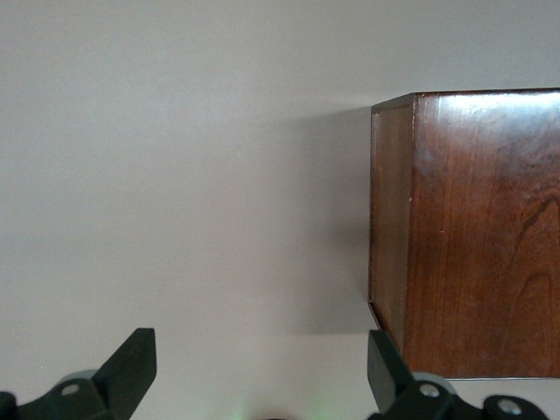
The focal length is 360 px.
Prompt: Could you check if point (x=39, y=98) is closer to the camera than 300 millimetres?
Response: No.

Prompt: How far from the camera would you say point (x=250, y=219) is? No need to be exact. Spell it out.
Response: Six hundred twenty-seven millimetres.

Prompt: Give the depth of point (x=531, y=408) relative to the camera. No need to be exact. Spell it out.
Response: Ninety-six millimetres.

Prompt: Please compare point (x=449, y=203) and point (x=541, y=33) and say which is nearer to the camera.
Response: Point (x=449, y=203).

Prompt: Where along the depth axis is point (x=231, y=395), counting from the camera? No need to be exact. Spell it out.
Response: Seven hundred millimetres.

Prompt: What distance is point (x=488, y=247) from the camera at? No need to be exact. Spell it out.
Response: Four hundred four millimetres.

